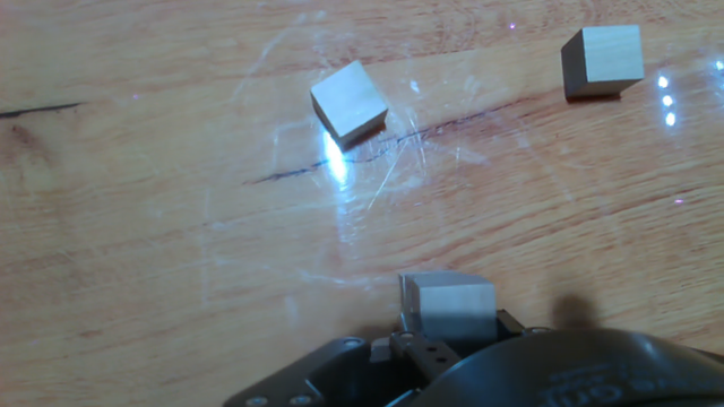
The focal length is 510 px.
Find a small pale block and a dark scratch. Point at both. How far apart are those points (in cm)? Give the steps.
Small pale block: pixel (602, 54), depth ≈ 26.5 cm
Dark scratch: pixel (8, 114), depth ≈ 28.7 cm
Gap in the image plane ≈ 32.3 cm
Depth gap = 28.7 - 26.5 = 2.2 cm
Distance = sqrt(gap in the image plane^2 + depth gap^2) = sqrt(32.3^2 + 2.2^2) = 32.4 cm
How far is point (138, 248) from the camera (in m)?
0.285
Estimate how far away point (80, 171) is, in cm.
28.7
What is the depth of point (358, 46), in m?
0.293
